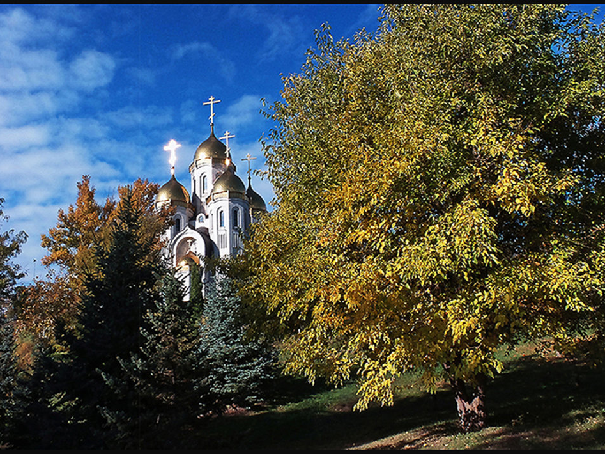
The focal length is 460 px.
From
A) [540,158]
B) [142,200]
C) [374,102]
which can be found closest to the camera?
[540,158]

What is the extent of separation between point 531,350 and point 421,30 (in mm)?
15134

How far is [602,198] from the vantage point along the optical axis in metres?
7.54

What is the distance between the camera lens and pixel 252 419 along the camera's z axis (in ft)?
49.4

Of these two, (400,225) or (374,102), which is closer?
(400,225)

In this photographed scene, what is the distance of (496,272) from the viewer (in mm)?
7004

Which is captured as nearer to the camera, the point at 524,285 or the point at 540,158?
the point at 524,285

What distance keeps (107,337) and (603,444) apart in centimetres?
957

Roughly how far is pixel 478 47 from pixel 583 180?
297 centimetres

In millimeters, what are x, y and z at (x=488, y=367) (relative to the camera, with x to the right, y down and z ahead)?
(3012, 2282, 7390)

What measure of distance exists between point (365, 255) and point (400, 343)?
91.1 inches

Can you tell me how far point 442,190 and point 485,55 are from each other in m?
2.43

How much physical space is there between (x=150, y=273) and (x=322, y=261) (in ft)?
16.9

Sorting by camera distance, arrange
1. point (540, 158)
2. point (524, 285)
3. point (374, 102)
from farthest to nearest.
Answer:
point (374, 102) > point (540, 158) > point (524, 285)

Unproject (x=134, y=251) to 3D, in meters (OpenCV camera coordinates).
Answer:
(-4.19, 0.62, 11.75)

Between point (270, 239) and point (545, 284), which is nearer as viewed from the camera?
point (545, 284)

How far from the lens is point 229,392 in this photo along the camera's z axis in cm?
1555

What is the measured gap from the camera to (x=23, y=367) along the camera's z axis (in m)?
16.9

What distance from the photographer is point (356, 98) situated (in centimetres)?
1006

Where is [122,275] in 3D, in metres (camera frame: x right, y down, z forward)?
(-4.36, 1.17, 11.43)

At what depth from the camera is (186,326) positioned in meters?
11.2

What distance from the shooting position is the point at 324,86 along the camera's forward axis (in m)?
11.4

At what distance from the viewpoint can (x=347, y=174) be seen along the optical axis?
8139 millimetres
